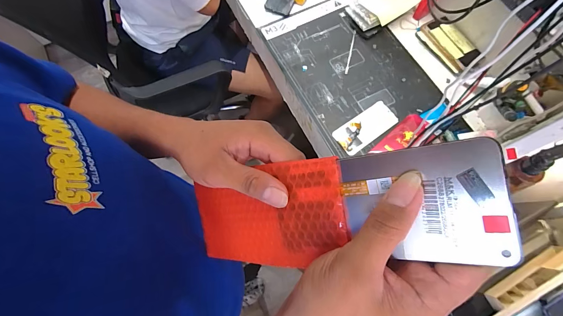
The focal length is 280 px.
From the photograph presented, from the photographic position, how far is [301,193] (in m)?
0.226

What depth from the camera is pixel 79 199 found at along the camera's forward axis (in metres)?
0.188

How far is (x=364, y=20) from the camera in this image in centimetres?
76.4

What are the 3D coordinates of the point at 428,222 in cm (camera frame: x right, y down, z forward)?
(9.0, 4.0, 17.4)

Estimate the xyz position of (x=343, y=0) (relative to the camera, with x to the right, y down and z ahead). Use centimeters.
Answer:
(18.3, -46.6, 83.5)

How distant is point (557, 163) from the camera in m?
0.710

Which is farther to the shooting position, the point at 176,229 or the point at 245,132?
the point at 176,229

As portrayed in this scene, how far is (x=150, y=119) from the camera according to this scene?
294 millimetres

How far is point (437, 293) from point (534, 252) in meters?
0.867

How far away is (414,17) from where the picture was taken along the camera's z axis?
824 millimetres

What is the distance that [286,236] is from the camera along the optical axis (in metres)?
0.237

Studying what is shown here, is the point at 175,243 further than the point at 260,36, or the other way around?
the point at 260,36

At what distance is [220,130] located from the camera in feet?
0.828

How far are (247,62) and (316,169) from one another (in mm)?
857

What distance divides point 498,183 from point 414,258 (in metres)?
0.066

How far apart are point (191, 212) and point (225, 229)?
0.171ft

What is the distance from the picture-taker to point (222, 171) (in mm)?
235

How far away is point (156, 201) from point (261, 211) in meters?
0.098

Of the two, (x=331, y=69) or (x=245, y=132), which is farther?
(x=331, y=69)

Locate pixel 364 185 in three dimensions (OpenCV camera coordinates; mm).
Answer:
(57, 19, 195)

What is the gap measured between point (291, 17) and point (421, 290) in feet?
2.687

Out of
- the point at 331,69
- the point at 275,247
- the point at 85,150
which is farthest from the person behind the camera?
the point at 331,69

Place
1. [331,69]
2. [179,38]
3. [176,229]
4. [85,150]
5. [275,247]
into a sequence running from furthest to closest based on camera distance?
[179,38] → [331,69] → [176,229] → [275,247] → [85,150]
